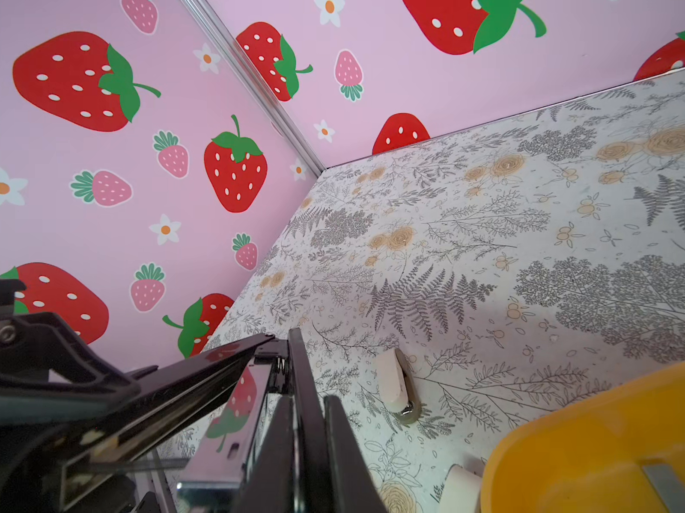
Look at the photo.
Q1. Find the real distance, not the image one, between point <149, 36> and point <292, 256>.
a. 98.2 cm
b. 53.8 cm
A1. b.

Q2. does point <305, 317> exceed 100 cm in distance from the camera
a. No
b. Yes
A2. a.

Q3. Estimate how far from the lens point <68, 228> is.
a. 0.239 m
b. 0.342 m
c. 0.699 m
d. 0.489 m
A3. d.

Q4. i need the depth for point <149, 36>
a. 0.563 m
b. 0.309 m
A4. a.

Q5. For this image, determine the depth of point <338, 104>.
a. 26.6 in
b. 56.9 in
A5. a.

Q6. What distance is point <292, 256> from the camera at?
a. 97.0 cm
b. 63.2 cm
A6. b.

